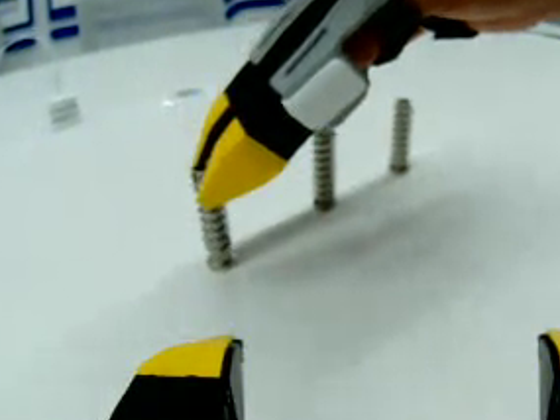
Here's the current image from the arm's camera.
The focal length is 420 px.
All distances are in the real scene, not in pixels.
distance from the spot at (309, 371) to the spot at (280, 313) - 0.039 m.
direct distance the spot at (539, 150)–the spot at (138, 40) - 1.002 m.
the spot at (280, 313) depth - 0.203 m.
